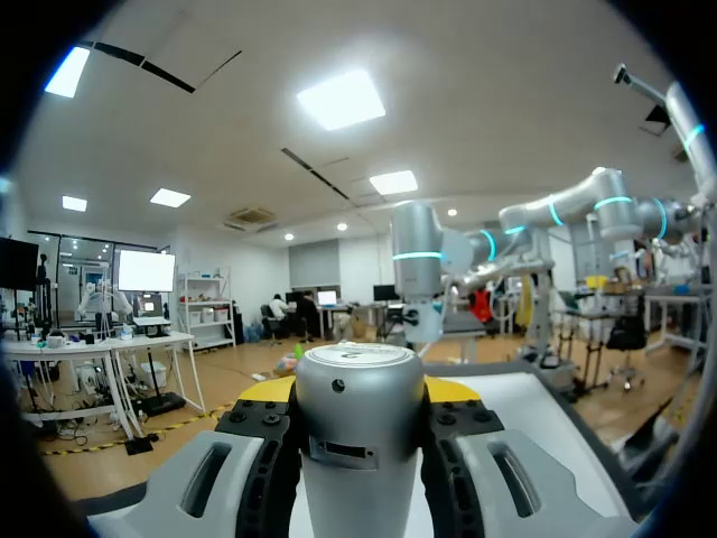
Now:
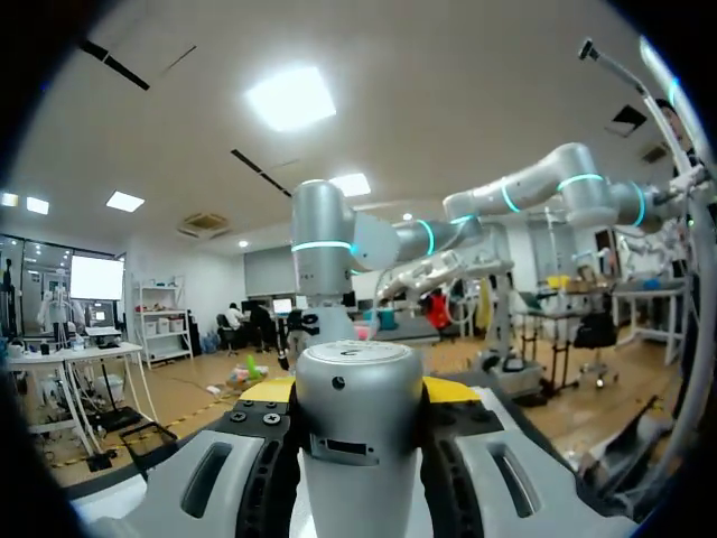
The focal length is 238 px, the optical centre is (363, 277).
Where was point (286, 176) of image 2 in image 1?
[335, 173]
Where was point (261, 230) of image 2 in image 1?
[308, 224]
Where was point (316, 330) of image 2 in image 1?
[415, 322]
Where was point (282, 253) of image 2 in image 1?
[328, 247]
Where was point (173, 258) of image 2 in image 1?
[218, 250]
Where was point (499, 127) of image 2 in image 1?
[539, 127]
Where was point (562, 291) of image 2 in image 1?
[600, 292]
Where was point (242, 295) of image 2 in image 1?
[287, 286]
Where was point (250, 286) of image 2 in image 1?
[294, 278]
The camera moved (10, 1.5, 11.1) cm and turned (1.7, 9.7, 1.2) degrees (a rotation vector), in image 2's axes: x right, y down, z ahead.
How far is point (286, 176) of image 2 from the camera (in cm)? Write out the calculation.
Same point in image 1: (335, 173)
Lens distortion: too large to triangulate
Depth: about 277.3 cm
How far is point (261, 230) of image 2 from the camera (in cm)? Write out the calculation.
Same point in image 1: (308, 224)
Lens distortion: too large to triangulate
Depth: about 441.3 cm
